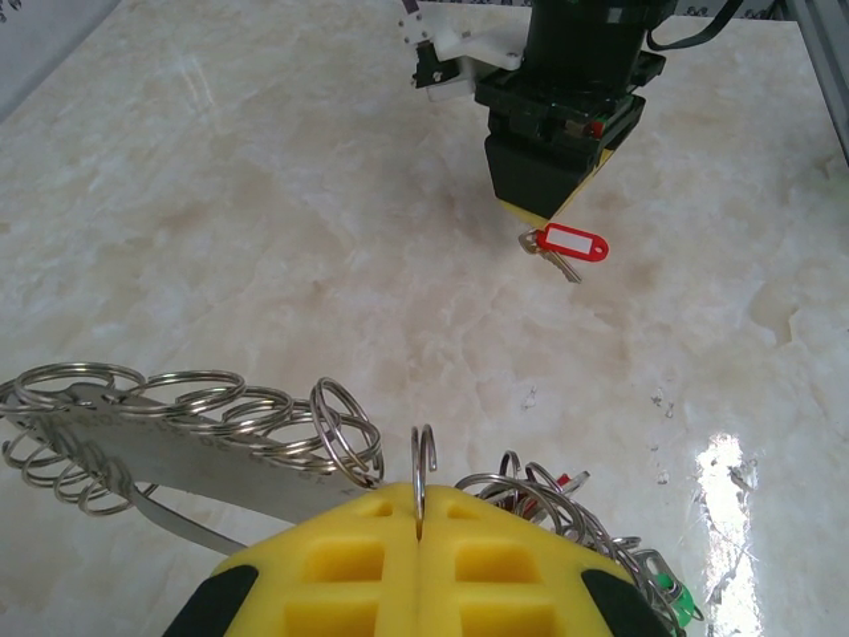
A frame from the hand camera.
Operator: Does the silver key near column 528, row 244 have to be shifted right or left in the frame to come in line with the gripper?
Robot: Left
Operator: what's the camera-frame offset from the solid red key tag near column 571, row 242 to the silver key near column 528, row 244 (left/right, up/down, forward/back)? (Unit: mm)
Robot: Left 28 millimeters, down 1 millimeter, forward 4 millimeters
